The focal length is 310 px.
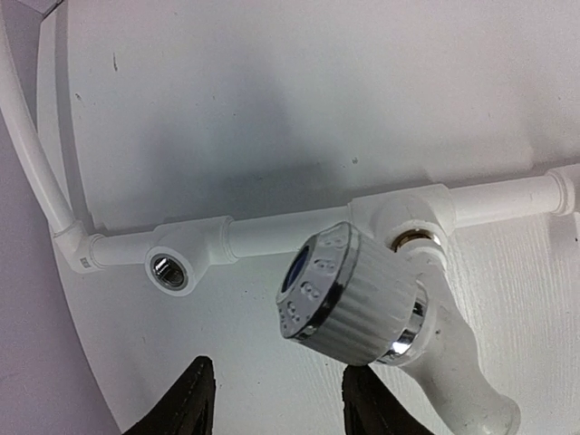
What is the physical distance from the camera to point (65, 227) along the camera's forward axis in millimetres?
232

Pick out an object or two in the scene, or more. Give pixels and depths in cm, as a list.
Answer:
- white faucet (362, 300): 6.9 cm

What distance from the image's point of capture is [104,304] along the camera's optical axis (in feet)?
0.90

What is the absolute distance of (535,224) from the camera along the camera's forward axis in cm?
17.5

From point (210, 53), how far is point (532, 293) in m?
0.33

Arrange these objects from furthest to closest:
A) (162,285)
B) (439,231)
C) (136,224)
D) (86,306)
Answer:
(86,306)
(136,224)
(162,285)
(439,231)

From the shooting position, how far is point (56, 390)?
9.71 inches

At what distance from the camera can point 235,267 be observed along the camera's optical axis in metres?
0.23

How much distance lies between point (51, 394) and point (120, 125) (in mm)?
308

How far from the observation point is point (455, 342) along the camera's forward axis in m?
0.08

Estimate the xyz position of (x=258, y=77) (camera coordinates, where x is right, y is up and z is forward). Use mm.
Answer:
(-18, 105, 225)

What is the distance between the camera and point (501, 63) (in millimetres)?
177

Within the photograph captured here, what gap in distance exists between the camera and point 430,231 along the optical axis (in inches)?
5.85

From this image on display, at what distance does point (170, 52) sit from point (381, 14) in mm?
187

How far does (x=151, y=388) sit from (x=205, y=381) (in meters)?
0.25

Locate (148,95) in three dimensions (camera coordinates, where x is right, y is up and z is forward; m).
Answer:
(-0.123, 0.107, 0.252)

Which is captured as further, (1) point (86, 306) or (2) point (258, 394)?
(1) point (86, 306)
